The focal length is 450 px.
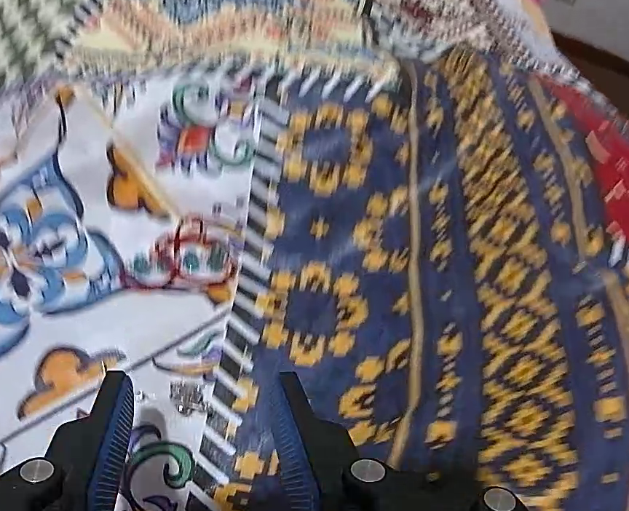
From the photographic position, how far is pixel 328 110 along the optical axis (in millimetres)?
191

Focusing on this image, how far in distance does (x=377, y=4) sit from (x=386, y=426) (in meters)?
0.348

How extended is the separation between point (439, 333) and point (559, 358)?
44mm

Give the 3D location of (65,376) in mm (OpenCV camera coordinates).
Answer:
(-83, 42, 133)

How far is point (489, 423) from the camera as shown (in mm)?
111

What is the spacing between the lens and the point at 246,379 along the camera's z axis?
0.148m

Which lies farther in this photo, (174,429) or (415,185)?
(415,185)

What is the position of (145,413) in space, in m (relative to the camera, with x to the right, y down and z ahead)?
(-0.054, 0.052, 0.134)

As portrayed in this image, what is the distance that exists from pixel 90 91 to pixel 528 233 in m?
0.194

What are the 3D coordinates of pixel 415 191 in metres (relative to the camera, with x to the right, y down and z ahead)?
(0.044, -0.027, 0.190)

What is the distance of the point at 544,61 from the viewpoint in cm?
39.7

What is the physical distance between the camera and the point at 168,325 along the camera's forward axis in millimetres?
153

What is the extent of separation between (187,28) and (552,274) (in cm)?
21.3

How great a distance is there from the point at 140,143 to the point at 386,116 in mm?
108

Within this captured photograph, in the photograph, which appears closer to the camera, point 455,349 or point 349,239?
point 455,349

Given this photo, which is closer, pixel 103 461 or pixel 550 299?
pixel 103 461

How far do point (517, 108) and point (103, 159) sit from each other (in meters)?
0.192

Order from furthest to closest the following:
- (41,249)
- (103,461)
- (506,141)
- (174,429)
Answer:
(506,141), (41,249), (174,429), (103,461)

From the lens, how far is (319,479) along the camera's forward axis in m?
0.077

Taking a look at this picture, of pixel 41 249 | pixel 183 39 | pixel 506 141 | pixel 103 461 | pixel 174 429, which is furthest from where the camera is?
pixel 183 39

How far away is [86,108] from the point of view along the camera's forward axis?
0.585 ft

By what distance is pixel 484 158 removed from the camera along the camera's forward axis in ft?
0.614

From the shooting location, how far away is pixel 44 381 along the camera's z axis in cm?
13.0
